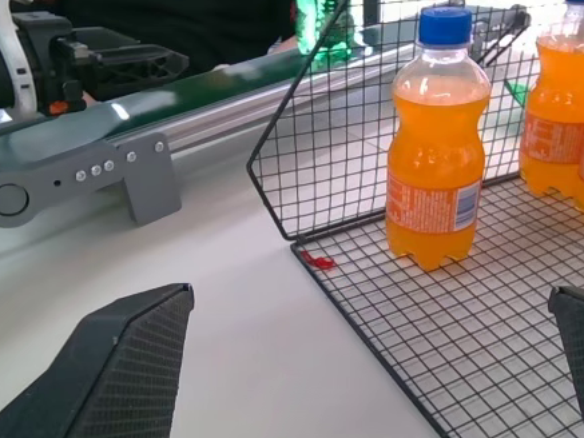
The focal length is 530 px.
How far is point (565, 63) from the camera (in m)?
0.37
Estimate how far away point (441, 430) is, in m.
0.26
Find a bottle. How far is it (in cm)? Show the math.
Location: (441, 91)
Endpoints: (428, 270), (447, 6)
Size in pixels = √((447 - 428)² + (270 - 6)²) = 265 px
Real size ≈ 16.2 cm
Distance from the camera = focal length · real size / size in pixels = 530 · 16.2 / 265 = 32.4 cm
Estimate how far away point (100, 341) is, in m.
0.07
